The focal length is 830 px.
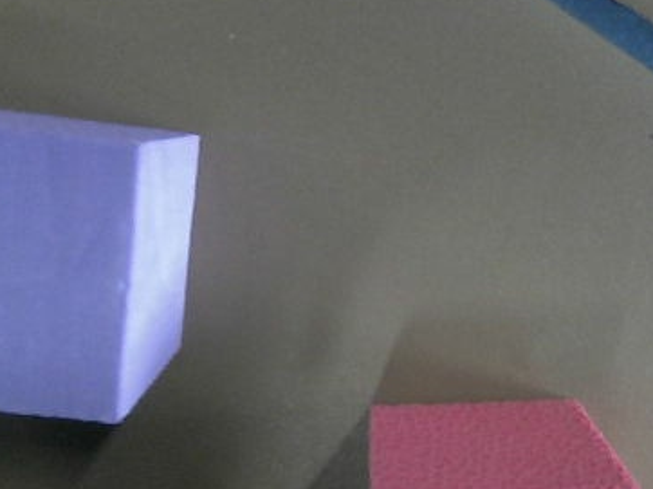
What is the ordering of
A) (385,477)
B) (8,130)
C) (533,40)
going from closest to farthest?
(8,130)
(385,477)
(533,40)

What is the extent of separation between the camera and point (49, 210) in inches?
6.79

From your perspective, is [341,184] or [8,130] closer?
[8,130]

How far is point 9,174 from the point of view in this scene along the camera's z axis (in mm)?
172

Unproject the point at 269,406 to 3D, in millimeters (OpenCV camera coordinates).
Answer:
(-16, 47, 240)

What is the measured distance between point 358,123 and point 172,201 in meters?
0.055

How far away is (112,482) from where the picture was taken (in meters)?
0.245

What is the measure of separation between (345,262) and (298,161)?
3.1 centimetres

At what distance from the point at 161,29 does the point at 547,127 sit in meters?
0.106

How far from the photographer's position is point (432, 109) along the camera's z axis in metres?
0.226

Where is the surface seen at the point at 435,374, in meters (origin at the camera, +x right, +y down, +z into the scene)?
(0.031, 0.037, 0.236)

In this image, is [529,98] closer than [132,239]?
No

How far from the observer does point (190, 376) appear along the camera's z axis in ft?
0.785

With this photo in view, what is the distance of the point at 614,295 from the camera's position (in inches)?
9.09

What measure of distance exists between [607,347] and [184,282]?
121 mm

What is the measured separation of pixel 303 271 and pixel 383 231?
0.081ft

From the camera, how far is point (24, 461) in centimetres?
24.5

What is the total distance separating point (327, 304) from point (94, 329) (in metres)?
0.076

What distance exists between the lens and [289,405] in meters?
0.239

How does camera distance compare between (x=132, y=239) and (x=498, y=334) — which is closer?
(x=132, y=239)

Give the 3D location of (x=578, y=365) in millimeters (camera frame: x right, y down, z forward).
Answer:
(72, 35, 234)

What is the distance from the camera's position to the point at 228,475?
243 mm

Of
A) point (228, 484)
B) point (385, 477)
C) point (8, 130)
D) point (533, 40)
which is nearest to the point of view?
point (8, 130)
